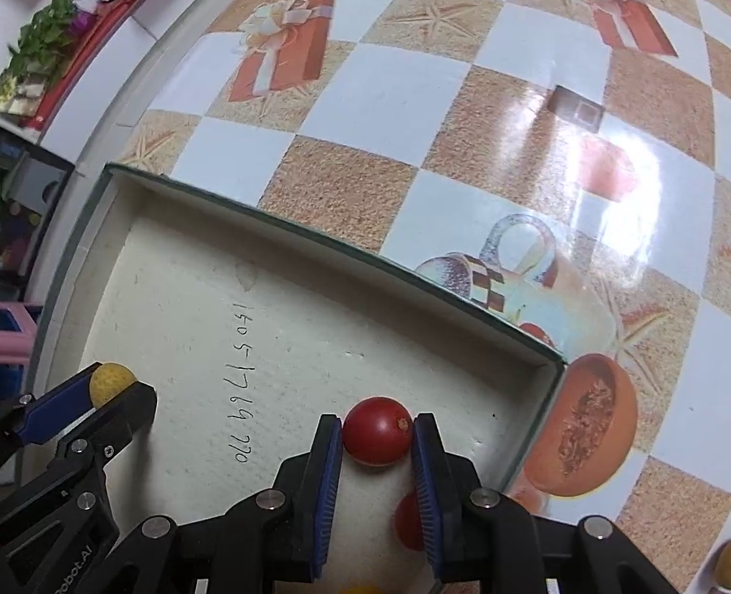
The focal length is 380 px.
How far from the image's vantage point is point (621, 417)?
0.111 m

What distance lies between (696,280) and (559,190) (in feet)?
0.229

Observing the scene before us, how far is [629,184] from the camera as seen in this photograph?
12.6cm

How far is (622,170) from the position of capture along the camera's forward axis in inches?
5.04

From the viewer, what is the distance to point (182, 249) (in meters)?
0.162

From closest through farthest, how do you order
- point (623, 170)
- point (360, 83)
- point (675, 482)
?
point (675, 482) → point (623, 170) → point (360, 83)

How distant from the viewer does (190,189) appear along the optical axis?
13.0 cm

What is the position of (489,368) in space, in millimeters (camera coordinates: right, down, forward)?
(43, 24, 124)

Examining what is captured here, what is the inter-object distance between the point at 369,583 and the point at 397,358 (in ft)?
0.297

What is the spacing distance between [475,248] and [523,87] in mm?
86

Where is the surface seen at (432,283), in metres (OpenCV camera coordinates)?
(0.018, -0.004, 0.102)

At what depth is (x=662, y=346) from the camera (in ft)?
0.365

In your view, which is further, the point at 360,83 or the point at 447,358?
the point at 360,83

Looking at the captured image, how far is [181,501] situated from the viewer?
0.457 feet

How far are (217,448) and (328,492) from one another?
7.7 centimetres

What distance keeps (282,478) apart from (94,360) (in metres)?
0.150

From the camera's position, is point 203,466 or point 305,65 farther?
point 305,65

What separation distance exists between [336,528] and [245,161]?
0.166 meters

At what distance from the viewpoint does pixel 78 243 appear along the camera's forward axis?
0.150 metres

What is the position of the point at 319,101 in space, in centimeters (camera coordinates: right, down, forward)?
(-2.3, -9.6, 16.9)

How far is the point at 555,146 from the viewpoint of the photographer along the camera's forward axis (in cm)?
13.7

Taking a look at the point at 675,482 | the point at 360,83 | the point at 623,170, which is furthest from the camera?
the point at 360,83

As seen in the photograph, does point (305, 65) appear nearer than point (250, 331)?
No
